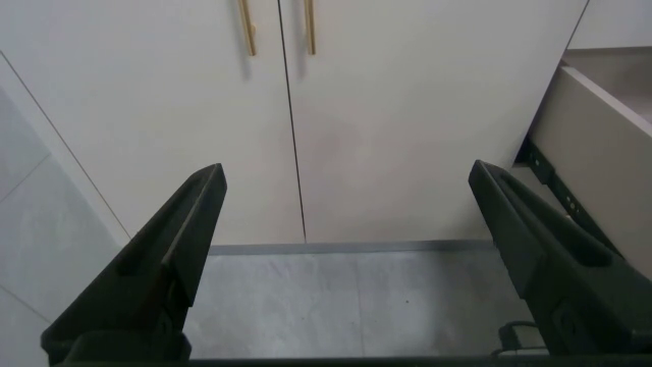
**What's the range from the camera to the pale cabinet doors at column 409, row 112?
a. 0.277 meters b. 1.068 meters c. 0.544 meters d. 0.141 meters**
c. 0.544 meters

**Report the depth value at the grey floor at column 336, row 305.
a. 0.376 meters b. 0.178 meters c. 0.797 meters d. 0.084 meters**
c. 0.797 meters

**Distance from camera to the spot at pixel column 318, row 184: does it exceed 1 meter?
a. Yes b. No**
b. No

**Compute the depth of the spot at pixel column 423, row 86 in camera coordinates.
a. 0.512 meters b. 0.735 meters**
a. 0.512 meters

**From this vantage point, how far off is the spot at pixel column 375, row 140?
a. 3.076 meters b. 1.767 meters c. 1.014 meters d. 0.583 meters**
d. 0.583 meters

